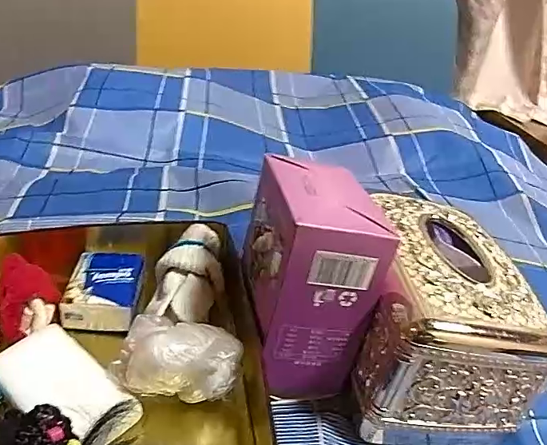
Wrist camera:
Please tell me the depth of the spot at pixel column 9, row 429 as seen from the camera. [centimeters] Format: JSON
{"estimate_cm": 19.0}
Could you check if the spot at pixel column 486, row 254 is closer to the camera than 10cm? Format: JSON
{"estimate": false}
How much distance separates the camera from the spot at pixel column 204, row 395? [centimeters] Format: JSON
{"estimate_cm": 27.1}
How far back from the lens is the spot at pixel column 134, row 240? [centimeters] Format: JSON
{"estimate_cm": 39.2}
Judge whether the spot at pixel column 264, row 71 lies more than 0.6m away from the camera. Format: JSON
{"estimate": true}
